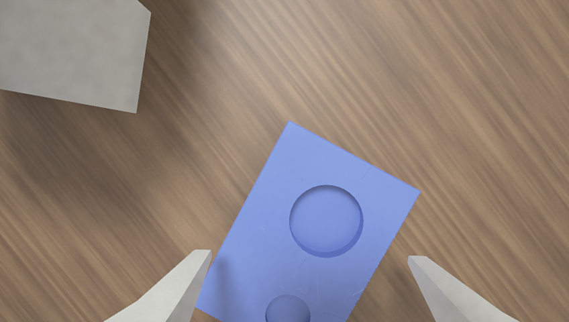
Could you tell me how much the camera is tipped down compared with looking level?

86°

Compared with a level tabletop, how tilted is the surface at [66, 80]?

90°

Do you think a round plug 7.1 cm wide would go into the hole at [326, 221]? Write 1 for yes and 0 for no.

0

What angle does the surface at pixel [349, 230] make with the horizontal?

0°

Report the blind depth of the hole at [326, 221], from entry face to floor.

0.8 cm

